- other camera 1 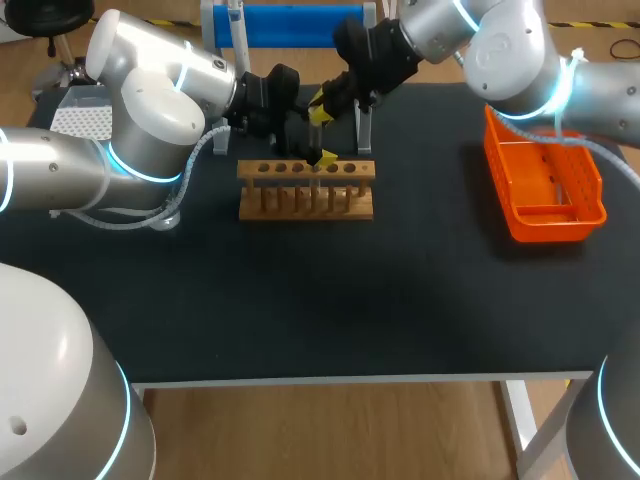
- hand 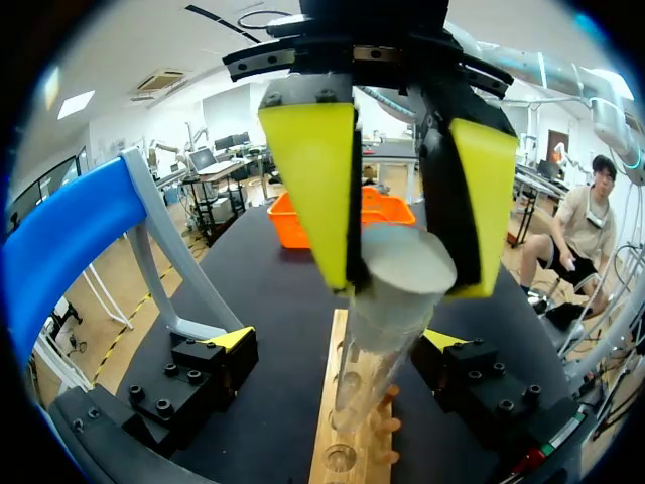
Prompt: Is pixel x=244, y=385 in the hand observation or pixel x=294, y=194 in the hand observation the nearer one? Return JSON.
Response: {"result": "pixel x=294, y=194 in the hand observation"}

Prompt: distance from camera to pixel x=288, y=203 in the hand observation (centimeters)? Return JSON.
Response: {"result_cm": 51.7}

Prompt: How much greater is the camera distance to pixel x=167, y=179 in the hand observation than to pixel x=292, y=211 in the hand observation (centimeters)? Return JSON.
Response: {"result_cm": 168.6}

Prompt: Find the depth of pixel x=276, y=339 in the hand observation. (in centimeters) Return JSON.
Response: {"result_cm": 26.8}

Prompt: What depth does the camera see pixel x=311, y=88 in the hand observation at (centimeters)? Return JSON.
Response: {"result_cm": 7.1}

